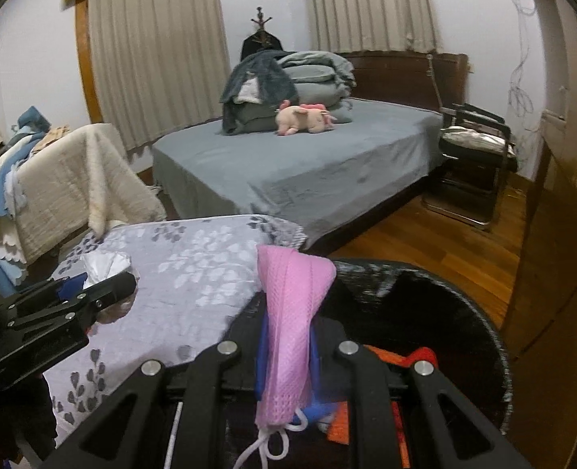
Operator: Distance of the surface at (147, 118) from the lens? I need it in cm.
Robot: about 201.5 centimetres
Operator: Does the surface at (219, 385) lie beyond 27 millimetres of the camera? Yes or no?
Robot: yes
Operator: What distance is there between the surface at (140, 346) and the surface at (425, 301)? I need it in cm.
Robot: about 39.2 centimetres
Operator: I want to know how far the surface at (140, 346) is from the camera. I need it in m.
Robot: about 0.268 metres
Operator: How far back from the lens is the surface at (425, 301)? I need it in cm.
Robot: about 28.7 centimetres
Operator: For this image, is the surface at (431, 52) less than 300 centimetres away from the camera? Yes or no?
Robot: yes
